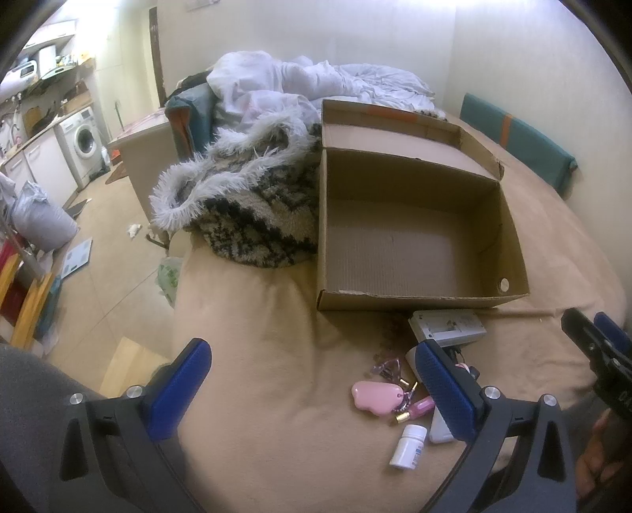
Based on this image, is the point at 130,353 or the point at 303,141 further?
the point at 130,353

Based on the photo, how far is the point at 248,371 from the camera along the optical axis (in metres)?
0.25

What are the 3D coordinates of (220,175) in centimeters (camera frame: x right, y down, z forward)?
(-14.0, -14.1, 32.9)

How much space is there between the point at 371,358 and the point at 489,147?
123.8cm

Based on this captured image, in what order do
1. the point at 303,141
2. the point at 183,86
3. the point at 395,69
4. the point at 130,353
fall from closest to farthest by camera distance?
the point at 303,141
the point at 130,353
the point at 183,86
the point at 395,69

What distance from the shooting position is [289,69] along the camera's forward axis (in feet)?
2.25

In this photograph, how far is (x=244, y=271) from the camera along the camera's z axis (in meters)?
0.34

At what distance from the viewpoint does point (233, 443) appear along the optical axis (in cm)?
19.2

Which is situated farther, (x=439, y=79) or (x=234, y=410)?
(x=439, y=79)

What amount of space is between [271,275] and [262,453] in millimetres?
227

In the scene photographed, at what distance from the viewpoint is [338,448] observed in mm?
195

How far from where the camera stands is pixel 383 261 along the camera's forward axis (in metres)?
0.34

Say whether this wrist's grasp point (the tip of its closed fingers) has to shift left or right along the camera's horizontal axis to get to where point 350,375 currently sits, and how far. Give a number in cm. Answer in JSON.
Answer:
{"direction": "right", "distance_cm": 4.1}

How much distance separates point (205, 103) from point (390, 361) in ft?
2.04

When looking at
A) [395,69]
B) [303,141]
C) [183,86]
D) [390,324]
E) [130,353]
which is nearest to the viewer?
[390,324]

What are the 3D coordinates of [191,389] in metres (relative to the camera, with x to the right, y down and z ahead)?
(-0.050, 0.049, 0.082)

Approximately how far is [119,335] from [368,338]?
97.2 cm

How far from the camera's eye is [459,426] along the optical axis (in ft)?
0.20

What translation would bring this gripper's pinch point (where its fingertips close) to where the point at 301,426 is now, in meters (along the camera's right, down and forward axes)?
(-0.011, 0.126, 0.079)

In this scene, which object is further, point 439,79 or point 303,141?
point 439,79

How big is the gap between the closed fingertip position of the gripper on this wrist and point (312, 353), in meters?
0.15

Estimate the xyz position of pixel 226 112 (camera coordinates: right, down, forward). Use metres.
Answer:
(-0.203, -0.365, 0.458)

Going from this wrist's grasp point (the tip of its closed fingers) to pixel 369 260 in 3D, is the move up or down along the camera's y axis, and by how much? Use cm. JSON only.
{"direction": "up", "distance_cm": 4.6}

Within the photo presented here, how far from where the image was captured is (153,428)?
5.3 cm

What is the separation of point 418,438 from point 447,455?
58 millimetres

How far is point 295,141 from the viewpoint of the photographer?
316mm

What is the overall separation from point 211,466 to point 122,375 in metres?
0.55
